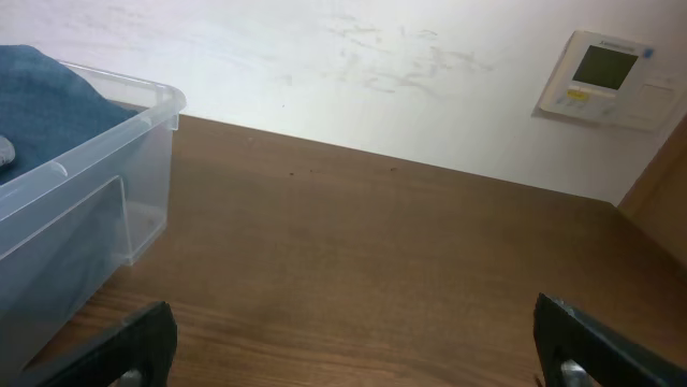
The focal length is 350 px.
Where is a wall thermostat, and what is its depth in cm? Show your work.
Location: (602, 90)
Edges: (605, 123), (623, 40)
Apparent size = sqrt((623 - 605)**2 + (123 - 40)**2) = 85 px
Physical size ~ 13.2 cm
Distance from the camera = focal length * physical size / apparent size = 350 * 13.2 / 85 = 54.4 cm
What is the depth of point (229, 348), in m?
0.263
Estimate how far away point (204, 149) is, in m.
0.518
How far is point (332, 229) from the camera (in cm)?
41.9
